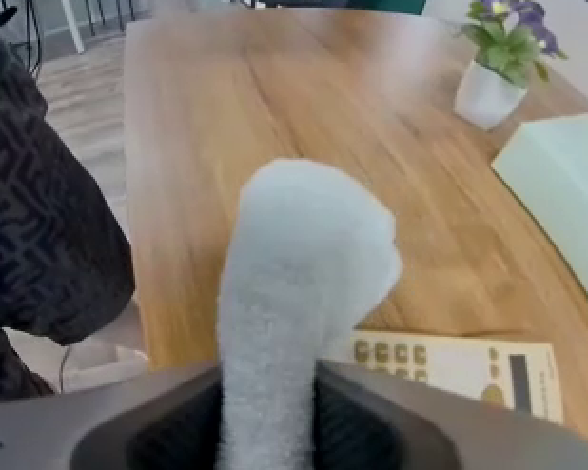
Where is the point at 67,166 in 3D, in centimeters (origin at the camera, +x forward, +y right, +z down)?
(18.9, -18.3, -5.3)

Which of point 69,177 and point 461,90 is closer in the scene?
point 69,177

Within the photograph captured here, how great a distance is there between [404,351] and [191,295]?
0.404 ft

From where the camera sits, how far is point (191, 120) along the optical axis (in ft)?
0.768

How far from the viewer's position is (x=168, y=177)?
198mm

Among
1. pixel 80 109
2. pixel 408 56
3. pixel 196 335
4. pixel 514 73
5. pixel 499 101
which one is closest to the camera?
pixel 196 335

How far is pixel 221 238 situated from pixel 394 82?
0.992ft

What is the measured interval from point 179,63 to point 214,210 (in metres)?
0.221

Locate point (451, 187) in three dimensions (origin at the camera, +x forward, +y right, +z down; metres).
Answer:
(0.239, 0.142, -0.041)

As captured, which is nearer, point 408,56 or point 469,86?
point 469,86

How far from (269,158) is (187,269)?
109 millimetres

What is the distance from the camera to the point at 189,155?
213 millimetres

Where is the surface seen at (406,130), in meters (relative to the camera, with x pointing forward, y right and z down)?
(0.273, 0.116, -0.106)

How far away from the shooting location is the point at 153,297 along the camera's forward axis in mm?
153

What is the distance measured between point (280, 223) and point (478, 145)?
0.289 metres

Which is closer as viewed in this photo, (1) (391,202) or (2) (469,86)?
(1) (391,202)

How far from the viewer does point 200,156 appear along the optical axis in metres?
0.213

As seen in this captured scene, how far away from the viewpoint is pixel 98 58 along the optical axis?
153.7 centimetres

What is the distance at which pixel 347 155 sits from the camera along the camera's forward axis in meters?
0.239

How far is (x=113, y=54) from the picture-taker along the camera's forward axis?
62.21 inches

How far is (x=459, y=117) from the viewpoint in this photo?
30.9 centimetres

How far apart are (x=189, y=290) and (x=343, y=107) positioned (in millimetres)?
231

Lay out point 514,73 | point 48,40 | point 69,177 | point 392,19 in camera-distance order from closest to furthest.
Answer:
point 69,177, point 514,73, point 392,19, point 48,40
